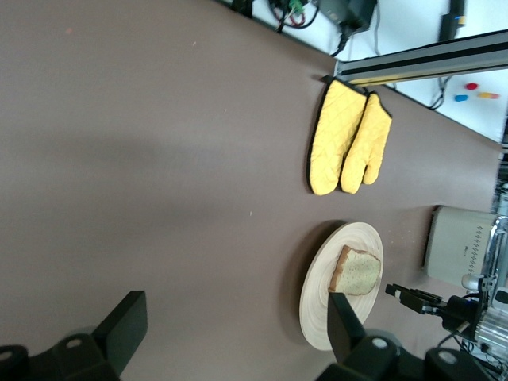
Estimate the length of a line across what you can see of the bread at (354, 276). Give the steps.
Real size: about 10.8 cm
Edge pixels: (349, 294), (363, 250)
Size in pixels = sqrt((363 - 349)^2 + (294 - 250)^2) = 46 px
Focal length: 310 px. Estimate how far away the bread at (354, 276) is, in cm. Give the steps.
Distance = focal length * real size / size in pixels = 310 * 10.8 / 46 = 72.8 cm
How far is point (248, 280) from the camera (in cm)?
56.3
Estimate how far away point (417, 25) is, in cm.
79.8
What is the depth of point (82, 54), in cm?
35.3
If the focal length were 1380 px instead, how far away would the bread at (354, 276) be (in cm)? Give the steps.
Distance = focal length * real size / size in pixels = 1380 * 10.8 / 46 = 324.0 cm
